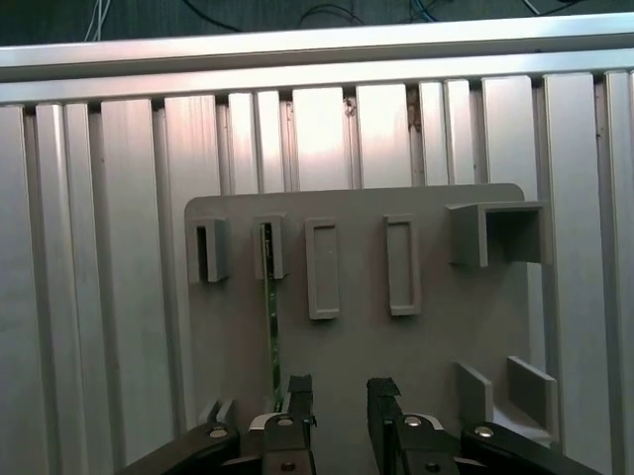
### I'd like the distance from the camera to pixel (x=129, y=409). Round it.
Estimated at 24 centimeters.

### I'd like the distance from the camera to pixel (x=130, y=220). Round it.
Estimated at 24 centimeters.

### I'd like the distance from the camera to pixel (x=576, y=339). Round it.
Estimated at 25 centimeters.

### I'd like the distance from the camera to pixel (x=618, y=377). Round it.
Estimated at 25 centimeters.

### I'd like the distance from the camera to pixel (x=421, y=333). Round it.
Estimated at 24 centimeters.

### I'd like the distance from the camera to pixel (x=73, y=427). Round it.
Estimated at 24 centimeters.

